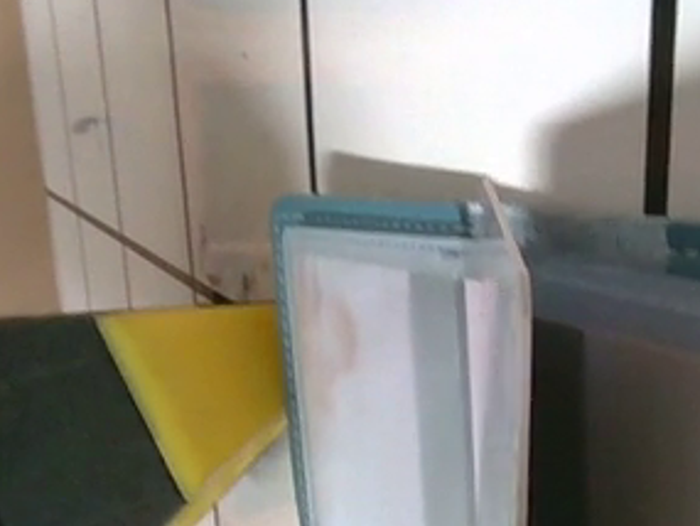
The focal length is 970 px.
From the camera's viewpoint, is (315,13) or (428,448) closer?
(428,448)

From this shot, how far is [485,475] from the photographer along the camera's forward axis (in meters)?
0.116

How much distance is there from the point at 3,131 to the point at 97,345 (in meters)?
0.467

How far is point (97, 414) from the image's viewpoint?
0.568 feet

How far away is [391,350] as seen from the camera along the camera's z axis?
0.466ft

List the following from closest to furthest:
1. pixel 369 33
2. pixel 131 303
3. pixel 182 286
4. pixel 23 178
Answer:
pixel 369 33
pixel 182 286
pixel 131 303
pixel 23 178

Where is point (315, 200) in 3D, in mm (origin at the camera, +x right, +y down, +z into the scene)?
(-5, -10, 160)

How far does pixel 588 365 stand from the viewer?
3.82 inches

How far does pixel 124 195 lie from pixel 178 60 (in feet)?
0.339

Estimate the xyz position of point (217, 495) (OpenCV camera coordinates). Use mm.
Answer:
(-27, 48, 200)

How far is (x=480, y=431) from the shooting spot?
0.387ft

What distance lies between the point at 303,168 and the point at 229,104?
4.7 centimetres

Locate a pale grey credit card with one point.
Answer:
(494, 428)

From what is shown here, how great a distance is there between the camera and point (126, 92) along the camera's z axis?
13.32 inches

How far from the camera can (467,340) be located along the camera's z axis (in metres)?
0.122

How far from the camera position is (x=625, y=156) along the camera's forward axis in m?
0.105

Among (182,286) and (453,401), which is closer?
(453,401)

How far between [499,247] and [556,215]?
0.011 meters
